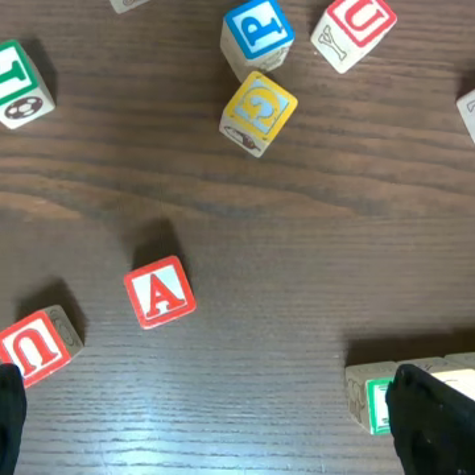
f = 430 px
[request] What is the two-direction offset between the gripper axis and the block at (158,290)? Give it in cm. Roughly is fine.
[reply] Left by 2 cm / down by 5 cm.
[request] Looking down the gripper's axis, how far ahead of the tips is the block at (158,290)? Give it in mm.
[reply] 114 mm.
